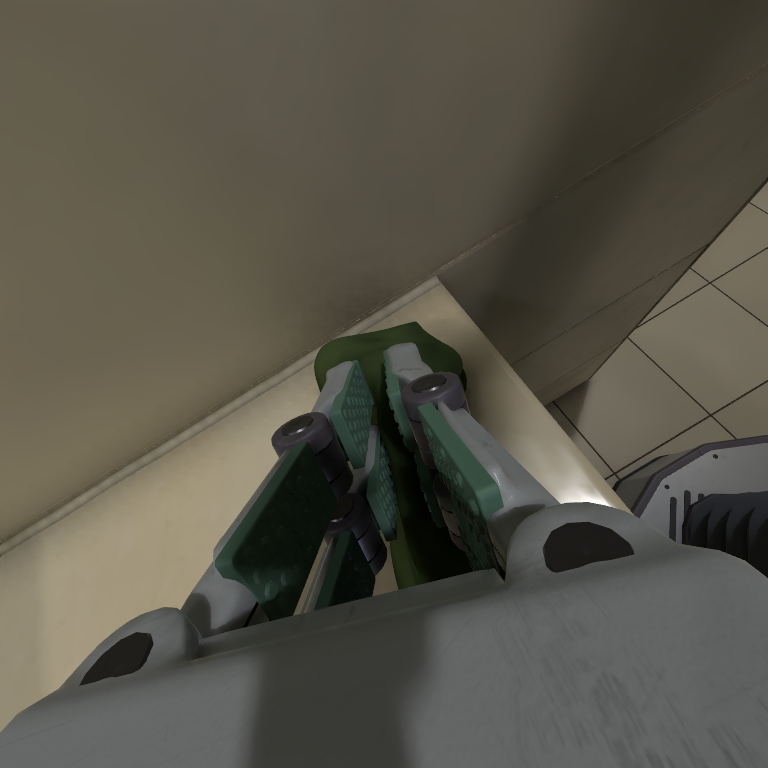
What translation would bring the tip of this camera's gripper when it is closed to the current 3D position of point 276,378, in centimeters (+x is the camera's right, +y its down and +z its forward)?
(-8.0, -2.1, 11.6)

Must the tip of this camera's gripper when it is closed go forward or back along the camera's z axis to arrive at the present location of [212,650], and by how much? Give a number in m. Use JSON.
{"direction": "back", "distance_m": 0.085}

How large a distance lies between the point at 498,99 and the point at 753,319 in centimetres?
128.8

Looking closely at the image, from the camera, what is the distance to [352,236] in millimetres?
181

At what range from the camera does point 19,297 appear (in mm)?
128

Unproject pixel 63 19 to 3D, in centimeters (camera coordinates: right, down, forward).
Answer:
(-8.0, -9.1, 8.5)

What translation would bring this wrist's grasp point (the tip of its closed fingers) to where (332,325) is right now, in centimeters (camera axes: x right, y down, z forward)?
(-3.8, -5.6, 10.4)

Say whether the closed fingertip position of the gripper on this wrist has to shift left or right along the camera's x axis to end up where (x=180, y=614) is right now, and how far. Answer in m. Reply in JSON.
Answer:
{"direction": "left", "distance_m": 0.030}

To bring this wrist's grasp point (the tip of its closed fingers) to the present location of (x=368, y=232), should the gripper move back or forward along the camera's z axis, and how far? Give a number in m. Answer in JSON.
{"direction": "forward", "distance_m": 0.055}

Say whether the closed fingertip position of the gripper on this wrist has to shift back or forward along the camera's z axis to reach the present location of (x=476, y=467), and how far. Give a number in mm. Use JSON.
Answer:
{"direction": "back", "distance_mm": 75}

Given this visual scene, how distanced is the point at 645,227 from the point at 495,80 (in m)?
0.300

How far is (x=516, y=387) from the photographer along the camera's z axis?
0.207 metres

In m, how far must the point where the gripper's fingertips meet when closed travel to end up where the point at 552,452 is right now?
0.112

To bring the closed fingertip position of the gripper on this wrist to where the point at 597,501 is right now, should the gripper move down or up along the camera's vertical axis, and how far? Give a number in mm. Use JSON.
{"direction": "down", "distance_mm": 44}

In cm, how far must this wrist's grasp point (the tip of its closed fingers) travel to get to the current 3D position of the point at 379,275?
12.2

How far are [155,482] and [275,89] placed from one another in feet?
0.807

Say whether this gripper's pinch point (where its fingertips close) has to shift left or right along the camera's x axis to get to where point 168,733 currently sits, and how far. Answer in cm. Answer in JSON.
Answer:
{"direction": "left", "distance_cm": 2.2}

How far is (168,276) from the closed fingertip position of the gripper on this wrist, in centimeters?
11.8

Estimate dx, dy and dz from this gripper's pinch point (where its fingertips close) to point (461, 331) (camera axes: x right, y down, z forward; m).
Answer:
(0.049, -0.052, 0.100)

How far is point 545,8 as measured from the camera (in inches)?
5.39
